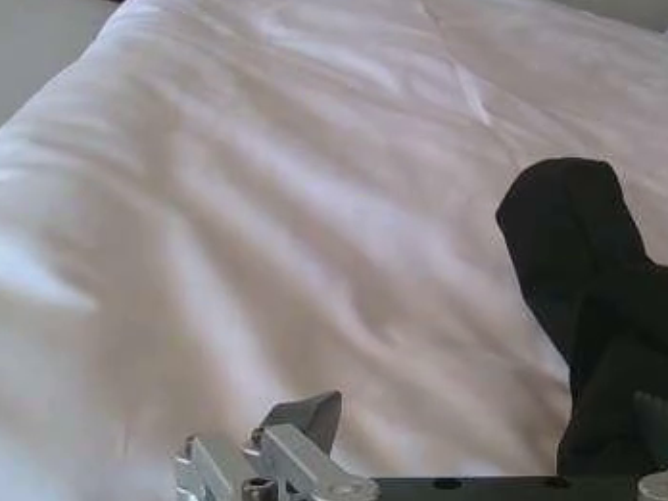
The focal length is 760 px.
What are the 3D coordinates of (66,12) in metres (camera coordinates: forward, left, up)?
(1.189, 0.394, 0.355)

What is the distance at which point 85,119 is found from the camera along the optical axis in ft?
1.398

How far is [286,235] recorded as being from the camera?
0.359 metres

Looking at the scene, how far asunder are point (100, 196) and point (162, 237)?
0.135ft

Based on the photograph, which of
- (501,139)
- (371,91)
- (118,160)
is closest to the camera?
(118,160)

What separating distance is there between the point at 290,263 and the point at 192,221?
2.00 inches

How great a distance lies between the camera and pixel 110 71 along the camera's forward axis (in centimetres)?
50.6

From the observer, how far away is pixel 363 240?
1.203 feet

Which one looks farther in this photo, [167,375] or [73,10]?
[73,10]

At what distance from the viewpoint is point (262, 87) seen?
545mm

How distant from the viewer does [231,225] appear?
0.359 metres

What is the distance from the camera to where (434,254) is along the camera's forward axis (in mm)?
363

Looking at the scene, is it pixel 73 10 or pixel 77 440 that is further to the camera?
pixel 73 10

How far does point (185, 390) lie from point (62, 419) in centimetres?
3.6

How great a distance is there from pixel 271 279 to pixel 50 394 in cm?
11.0

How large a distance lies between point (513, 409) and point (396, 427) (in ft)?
0.154

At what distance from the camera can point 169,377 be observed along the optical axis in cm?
24.9

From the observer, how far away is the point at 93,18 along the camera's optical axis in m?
1.198

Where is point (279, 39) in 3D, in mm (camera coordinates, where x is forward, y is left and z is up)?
(700, 48, 192)

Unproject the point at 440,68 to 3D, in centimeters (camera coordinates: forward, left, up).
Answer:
(65.8, -9.4, 16.1)

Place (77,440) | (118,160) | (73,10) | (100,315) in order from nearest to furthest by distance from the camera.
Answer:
(77,440) → (100,315) → (118,160) → (73,10)

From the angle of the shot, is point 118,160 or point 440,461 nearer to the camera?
point 440,461

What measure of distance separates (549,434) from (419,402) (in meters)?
0.045
